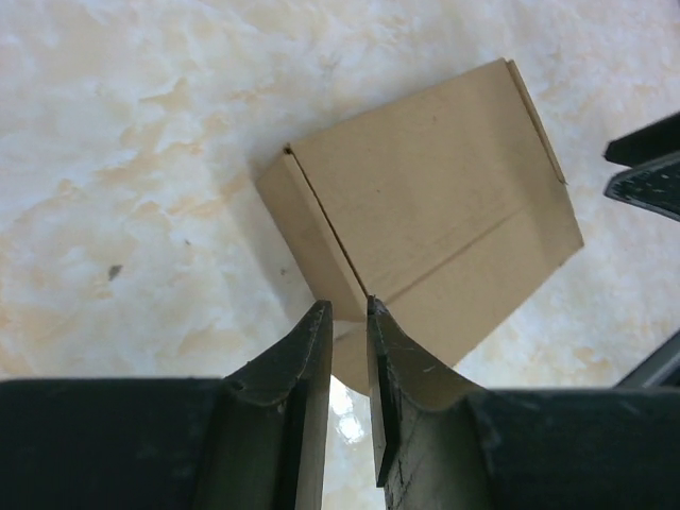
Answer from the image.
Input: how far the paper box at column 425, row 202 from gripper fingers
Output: around 9.9 centimetres
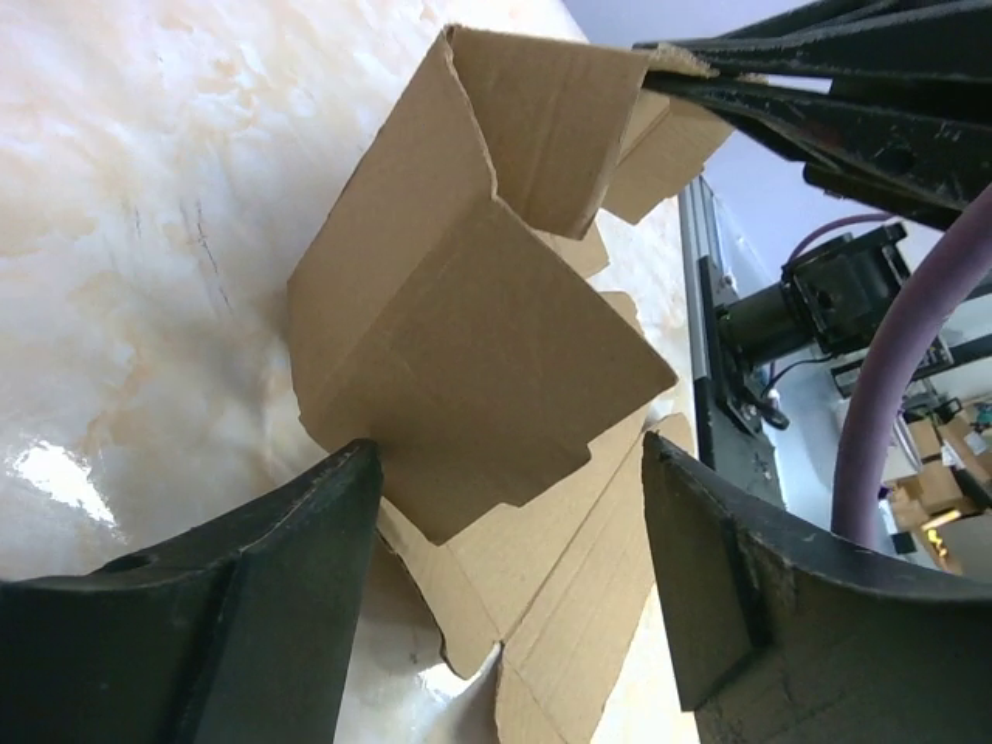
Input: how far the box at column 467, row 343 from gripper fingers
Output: around 3.8 centimetres
